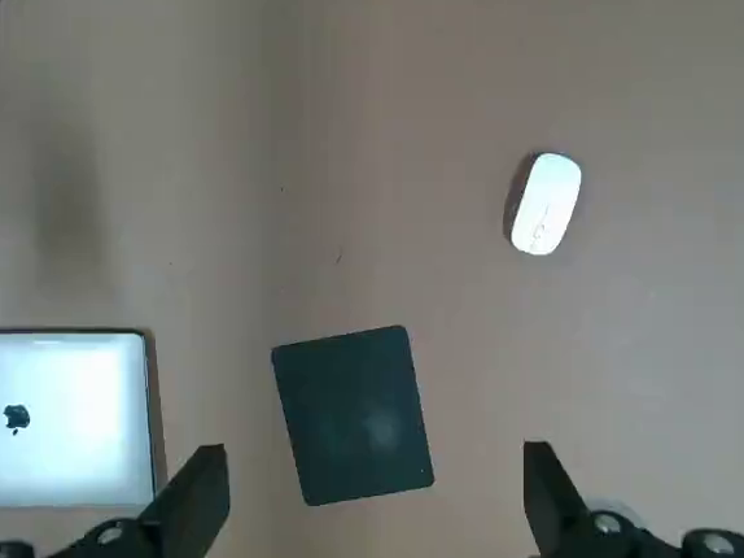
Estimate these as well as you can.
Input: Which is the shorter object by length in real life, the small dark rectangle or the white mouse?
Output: The white mouse.
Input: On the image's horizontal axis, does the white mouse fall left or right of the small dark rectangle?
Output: Right.
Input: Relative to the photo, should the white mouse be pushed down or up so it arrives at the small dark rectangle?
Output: Down.
